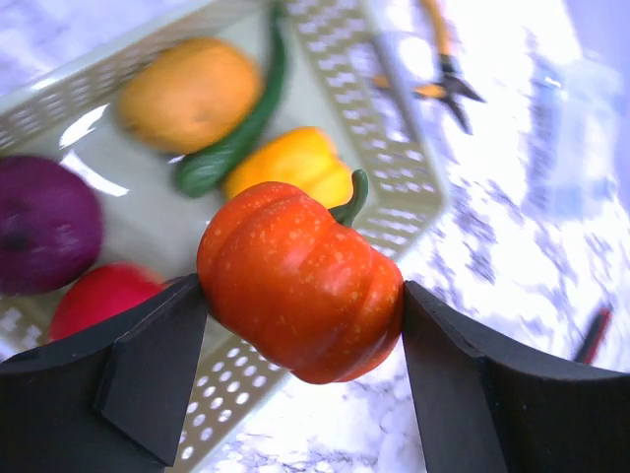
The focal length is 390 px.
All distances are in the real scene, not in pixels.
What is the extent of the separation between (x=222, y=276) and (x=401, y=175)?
0.789 ft

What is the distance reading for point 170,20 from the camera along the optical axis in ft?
0.611

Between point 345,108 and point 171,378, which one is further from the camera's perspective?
point 345,108

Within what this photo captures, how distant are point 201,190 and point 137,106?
0.217ft

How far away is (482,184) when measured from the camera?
459 millimetres

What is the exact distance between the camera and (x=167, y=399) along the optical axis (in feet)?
0.245

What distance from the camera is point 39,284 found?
0.646 feet

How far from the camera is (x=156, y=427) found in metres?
0.069

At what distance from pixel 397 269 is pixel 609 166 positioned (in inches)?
26.86

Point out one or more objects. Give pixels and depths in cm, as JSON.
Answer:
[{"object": "orange toy pumpkin", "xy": [295, 266], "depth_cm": 11.4}, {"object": "orange fruit", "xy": [187, 94], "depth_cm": 21.2}, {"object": "green chili", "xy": [241, 138], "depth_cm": 26.2}, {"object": "pale green basket", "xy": [394, 148], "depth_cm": 31.3}]

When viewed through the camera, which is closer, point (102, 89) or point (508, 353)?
point (508, 353)

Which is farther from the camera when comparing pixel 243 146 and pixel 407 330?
pixel 243 146

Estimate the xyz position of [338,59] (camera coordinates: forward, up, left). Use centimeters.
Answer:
(29.3, 13.9, -1.6)

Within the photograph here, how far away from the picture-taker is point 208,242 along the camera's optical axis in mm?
130

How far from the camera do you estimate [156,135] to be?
0.216 metres

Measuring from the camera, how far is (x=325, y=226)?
12.4cm

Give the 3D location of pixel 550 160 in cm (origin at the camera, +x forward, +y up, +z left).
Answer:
(51.0, 10.8, -31.1)

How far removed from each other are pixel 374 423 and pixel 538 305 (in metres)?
0.324
